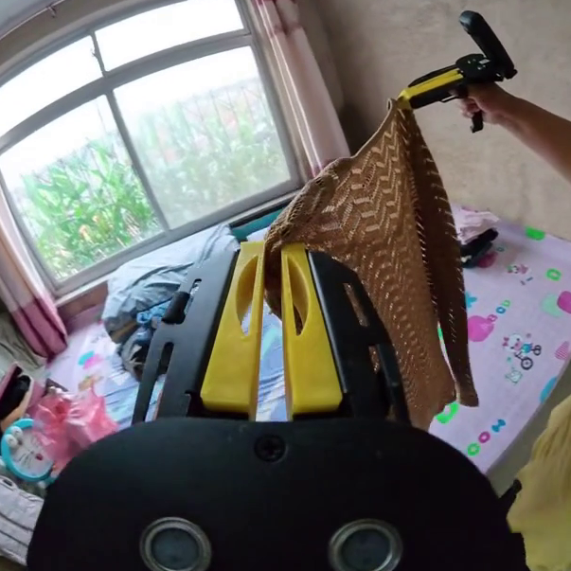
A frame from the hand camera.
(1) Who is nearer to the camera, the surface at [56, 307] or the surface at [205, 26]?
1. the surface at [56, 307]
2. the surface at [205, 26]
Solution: 2. the surface at [205, 26]
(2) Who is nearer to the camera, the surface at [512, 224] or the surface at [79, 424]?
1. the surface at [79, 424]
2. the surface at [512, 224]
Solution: 1. the surface at [79, 424]
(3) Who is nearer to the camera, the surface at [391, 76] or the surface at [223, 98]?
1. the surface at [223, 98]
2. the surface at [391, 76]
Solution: 2. the surface at [391, 76]
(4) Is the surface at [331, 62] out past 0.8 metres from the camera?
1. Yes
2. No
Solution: 1. Yes
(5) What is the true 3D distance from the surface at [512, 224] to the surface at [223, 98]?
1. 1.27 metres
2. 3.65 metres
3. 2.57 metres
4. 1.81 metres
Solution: 3. 2.57 metres
